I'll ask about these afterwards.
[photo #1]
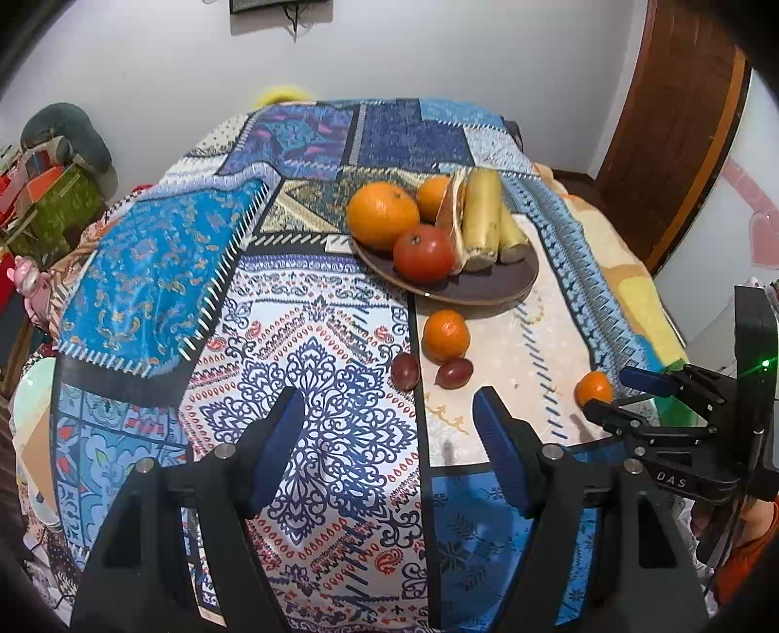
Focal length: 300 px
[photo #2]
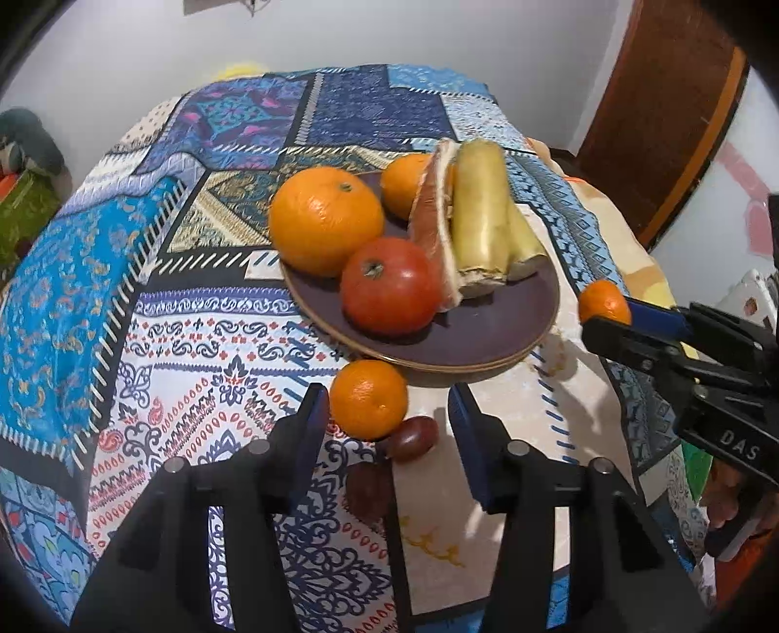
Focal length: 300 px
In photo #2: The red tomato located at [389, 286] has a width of 4.7 cm.
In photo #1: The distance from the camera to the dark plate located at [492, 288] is 26.1 cm.
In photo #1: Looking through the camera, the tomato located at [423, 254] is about 22.5 cm away.
